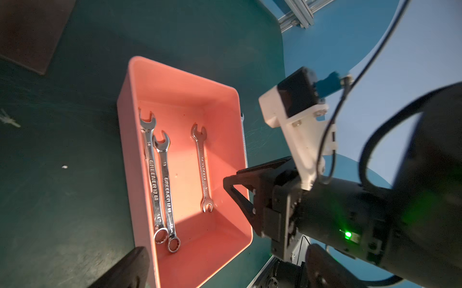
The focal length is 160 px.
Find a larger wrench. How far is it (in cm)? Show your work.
Location: (148, 126)
Edge pixels: (148, 122), (162, 242)
Span in pixels = √((162 − 148)² + (242 − 122)²) = 121 px
Actual span ≈ 16.2 cm
Depth = focal length × actual span ÷ span in pixels = 160 × 16.2 ÷ 121 = 21.4 cm
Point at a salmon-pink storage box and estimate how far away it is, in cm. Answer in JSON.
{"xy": [185, 99], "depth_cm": 25.0}
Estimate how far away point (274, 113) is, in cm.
14.3
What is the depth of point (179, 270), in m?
0.208
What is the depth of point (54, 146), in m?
0.163
